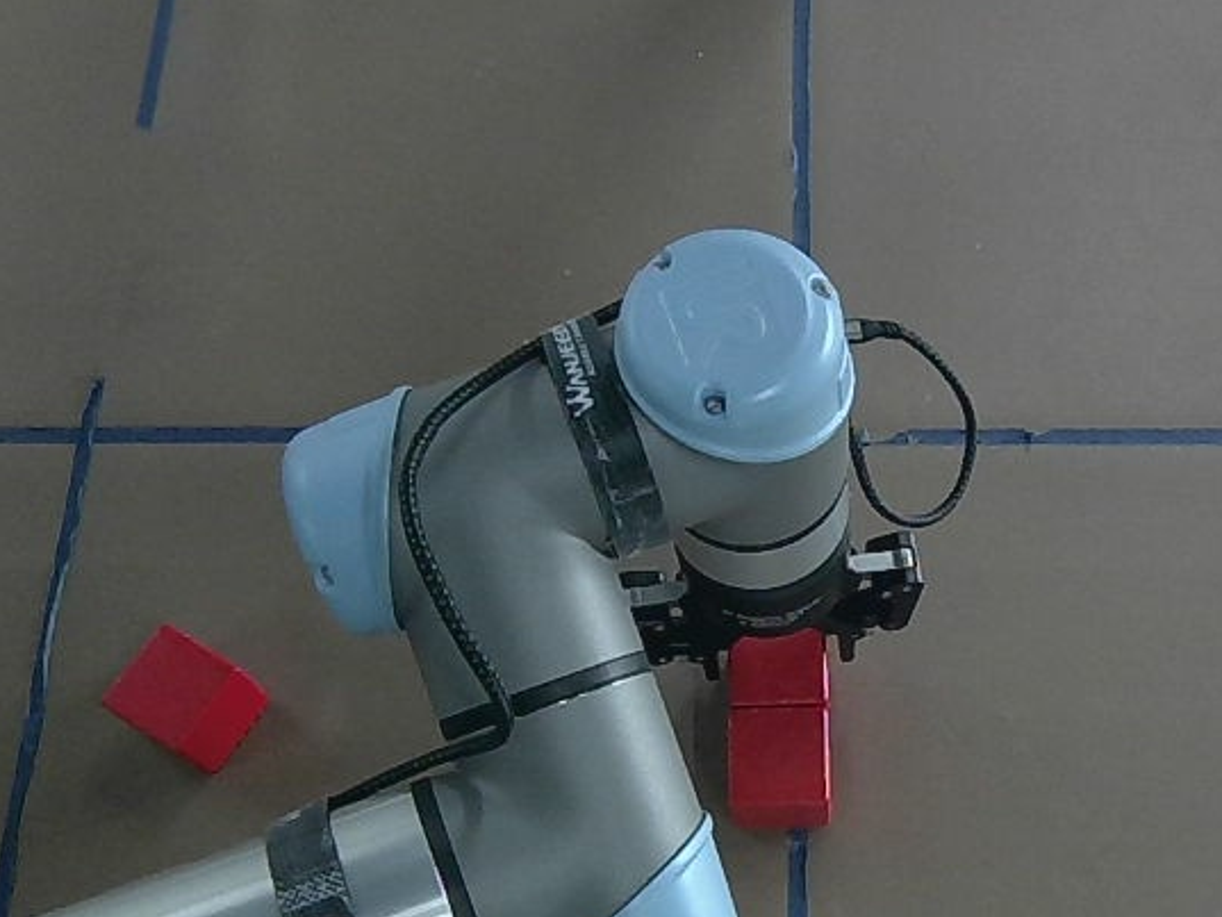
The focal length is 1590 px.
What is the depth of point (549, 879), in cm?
51.8
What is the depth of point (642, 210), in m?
0.948
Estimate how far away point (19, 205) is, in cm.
94.3
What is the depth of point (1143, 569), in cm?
86.7
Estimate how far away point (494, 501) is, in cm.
52.1
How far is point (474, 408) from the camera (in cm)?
52.4
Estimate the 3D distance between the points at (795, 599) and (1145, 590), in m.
0.276
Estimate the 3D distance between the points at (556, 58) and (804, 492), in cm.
53.6
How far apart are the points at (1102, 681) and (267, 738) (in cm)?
44.0
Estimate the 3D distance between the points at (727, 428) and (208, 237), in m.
0.566
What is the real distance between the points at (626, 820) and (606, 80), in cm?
61.1
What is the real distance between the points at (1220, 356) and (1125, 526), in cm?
12.5
